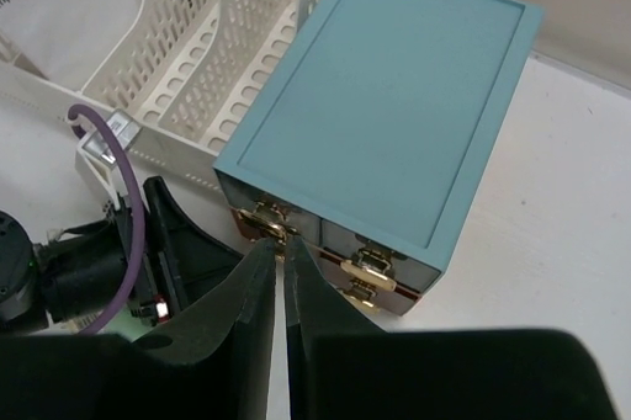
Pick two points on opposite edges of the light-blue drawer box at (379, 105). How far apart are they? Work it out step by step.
True size ≈ 16.1 cm
Edge pixels: (290, 48), (482, 170)
Size in the image = √((482 − 290)² + (170 − 48)²) = 227 px
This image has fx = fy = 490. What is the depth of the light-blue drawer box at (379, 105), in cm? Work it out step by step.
Depth = focal length × true size / size in the image = 490 × 16.1 / 227 = 34.8 cm
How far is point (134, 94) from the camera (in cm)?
50.0
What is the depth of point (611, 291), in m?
0.422
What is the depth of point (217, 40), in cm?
44.4
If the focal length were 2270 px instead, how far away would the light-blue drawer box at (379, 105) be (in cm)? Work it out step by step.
Depth = focal length × true size / size in the image = 2270 × 16.1 / 227 = 161.0 cm
